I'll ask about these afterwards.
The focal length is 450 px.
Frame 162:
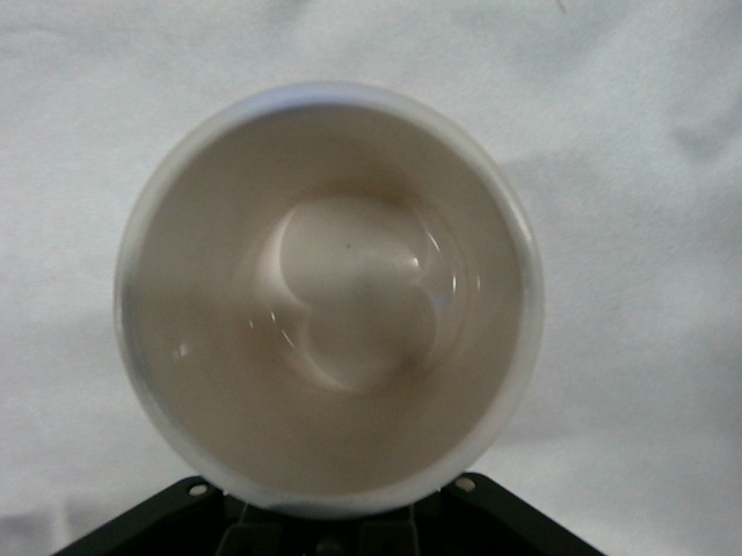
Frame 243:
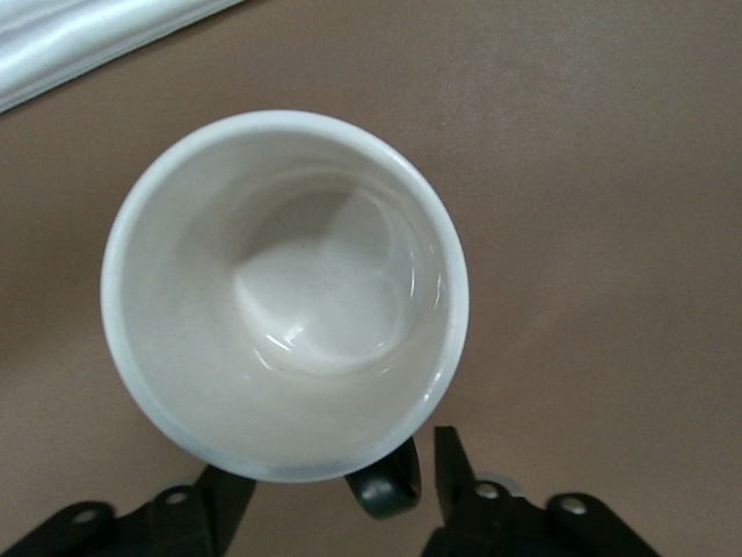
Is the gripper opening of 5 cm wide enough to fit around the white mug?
No
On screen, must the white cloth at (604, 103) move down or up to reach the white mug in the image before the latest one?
Down
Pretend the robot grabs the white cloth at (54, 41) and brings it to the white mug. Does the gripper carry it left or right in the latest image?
Right
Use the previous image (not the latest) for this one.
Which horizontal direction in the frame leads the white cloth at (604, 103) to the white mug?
Left
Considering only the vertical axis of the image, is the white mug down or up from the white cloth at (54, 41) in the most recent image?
Down
